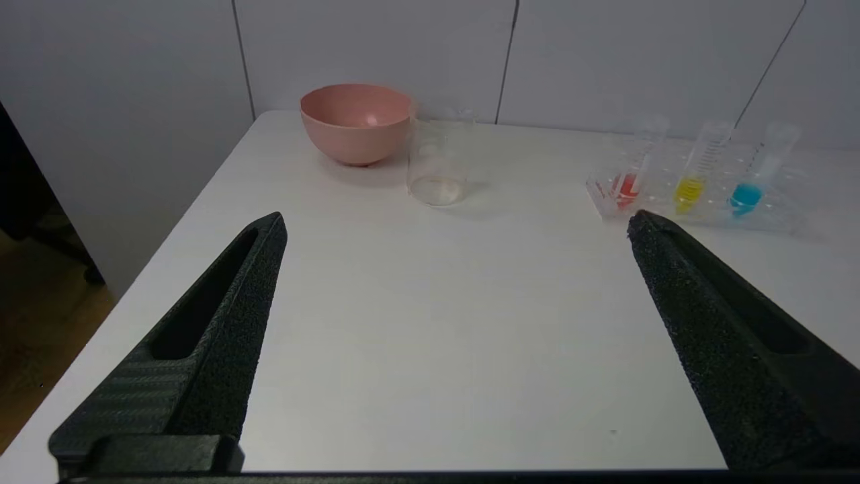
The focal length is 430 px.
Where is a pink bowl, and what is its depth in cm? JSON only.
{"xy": [353, 113], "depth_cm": 62.0}
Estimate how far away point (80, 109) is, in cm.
71.5
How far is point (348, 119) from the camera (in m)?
0.619
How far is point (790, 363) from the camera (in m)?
0.071
